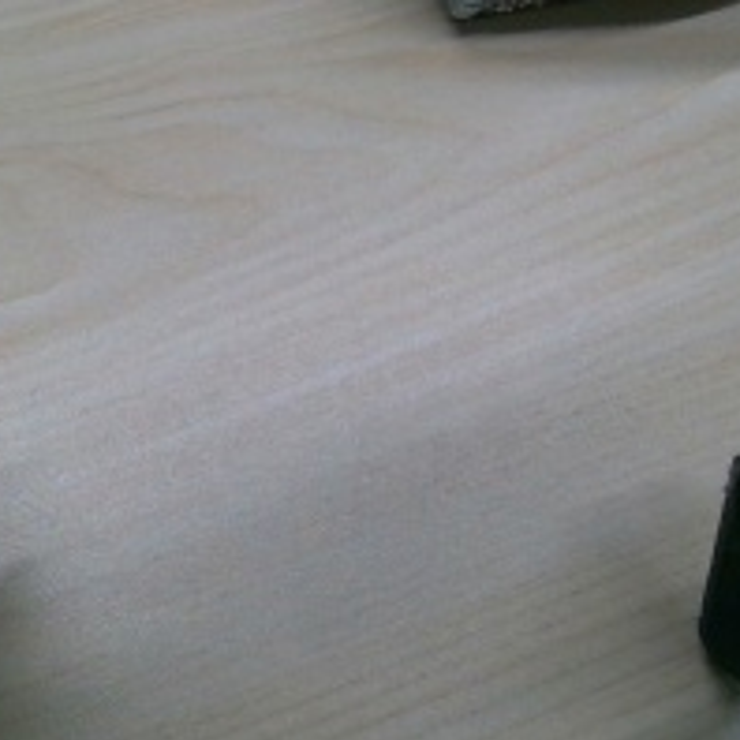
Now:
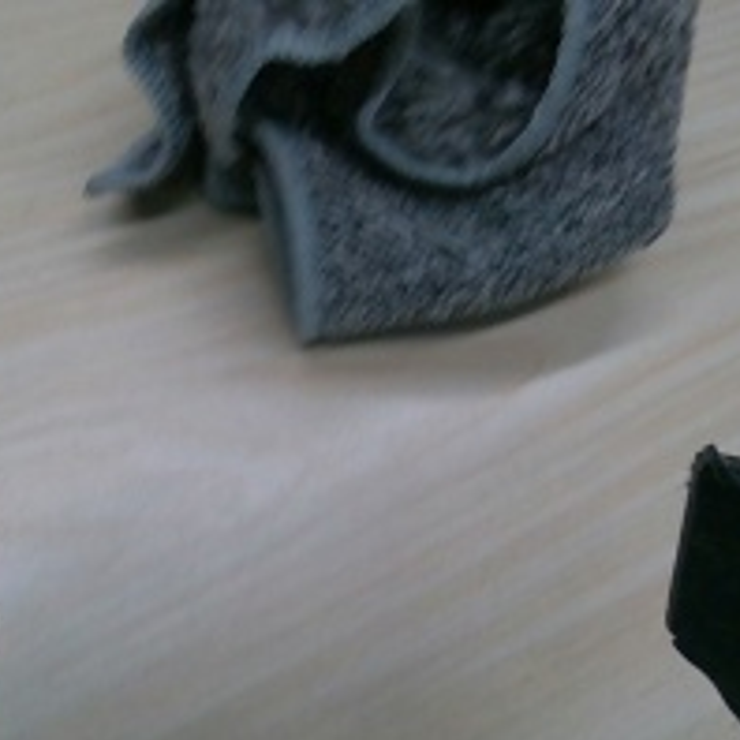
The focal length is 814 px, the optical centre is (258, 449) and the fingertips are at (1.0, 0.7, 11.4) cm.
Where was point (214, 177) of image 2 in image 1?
out of view
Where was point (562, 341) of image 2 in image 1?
out of view
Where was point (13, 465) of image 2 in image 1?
[137, 137]
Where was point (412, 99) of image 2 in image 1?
out of view
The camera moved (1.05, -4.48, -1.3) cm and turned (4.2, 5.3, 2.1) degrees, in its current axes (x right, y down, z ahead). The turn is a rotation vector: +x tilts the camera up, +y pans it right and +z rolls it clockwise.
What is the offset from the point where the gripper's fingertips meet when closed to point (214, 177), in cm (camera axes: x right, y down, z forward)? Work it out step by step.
Same point in image 1: out of view, so can't triangulate
Depth by eye ≈ 17.8 cm
Right of the camera = (x − centre x) × depth / focal length = (214 − 258) × 17.8 / 814 = -1.0 cm
Down from the camera = (y − centre y) × depth / focal length = (177 − 449) × 17.8 / 814 = -5.9 cm
Offset = (right, down, depth) − fingertips = (-1.0, -5.9, 17.8) − (1.0, 0.7, 11.4) = (-2.0, -6.6, 6.4) cm
Between the fingers? no
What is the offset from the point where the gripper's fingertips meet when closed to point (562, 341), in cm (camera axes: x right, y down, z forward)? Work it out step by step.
Same point in image 1: out of view, so can't triangulate
Depth by eye ≈ 17.3 cm
Right of the camera = (x − centre x) × depth / focal length = (562 − 258) × 17.3 / 814 = 6.5 cm
Down from the camera = (y − centre y) × depth / focal length = (341 − 449) × 17.3 / 814 = -2.3 cm
Offset = (right, down, depth) − fingertips = (6.5, -2.3, 17.3) − (1.0, 0.7, 11.4) = (5.5, -3.0, 5.9) cm
Between the fingers? no
